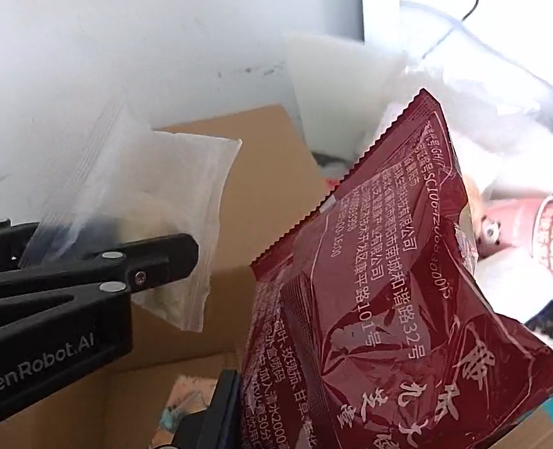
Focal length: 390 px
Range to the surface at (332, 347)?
About 77 mm

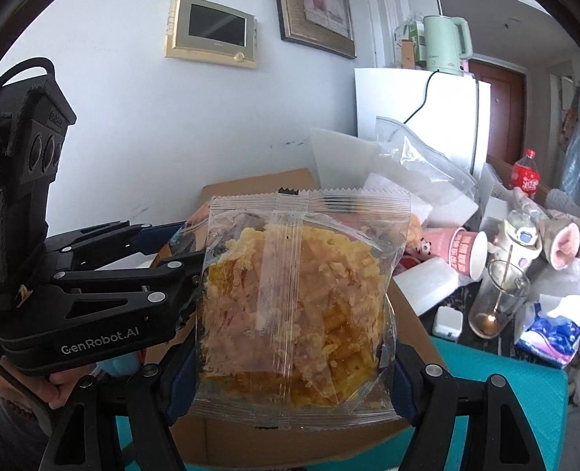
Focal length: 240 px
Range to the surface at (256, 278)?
About 92 mm

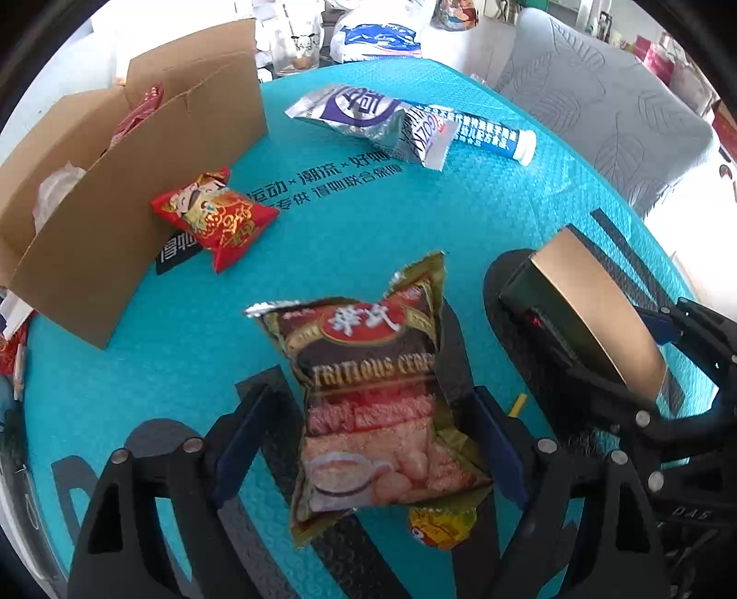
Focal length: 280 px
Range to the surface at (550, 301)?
About 106 mm

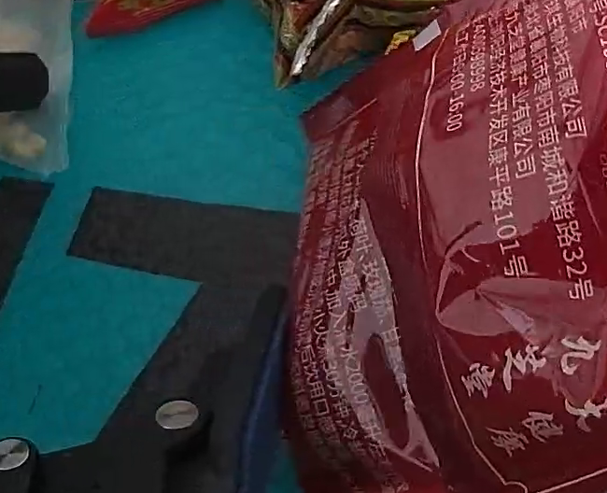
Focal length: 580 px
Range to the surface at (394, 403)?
About 85 mm

